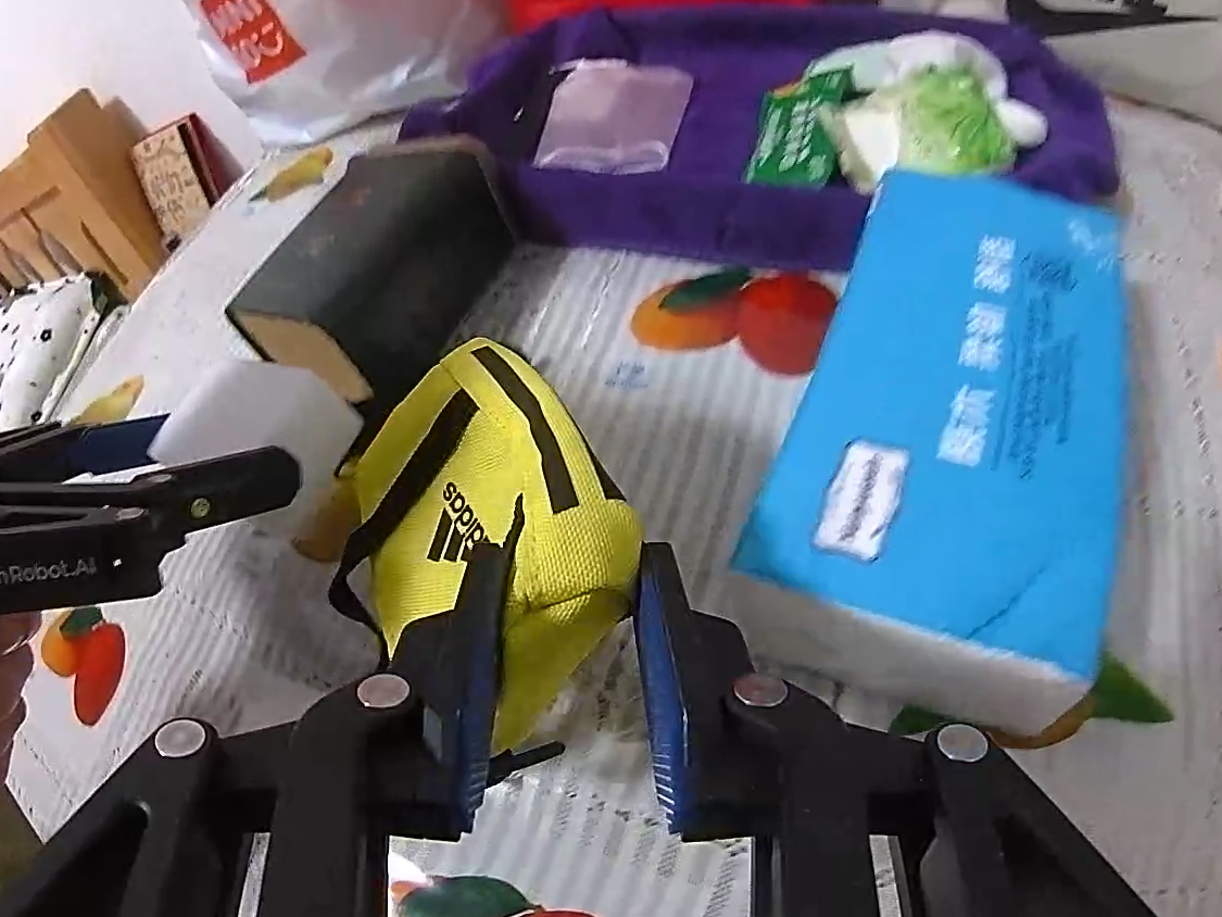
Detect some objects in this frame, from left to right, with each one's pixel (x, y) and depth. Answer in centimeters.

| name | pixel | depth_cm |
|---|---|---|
| black box | [373, 287] | 24.8 |
| clear plastic packet | [604, 115] | 36.9 |
| purple fabric tray | [701, 206] | 25.9 |
| green packet | [793, 148] | 28.6 |
| blue tissue pack | [934, 524] | 12.2 |

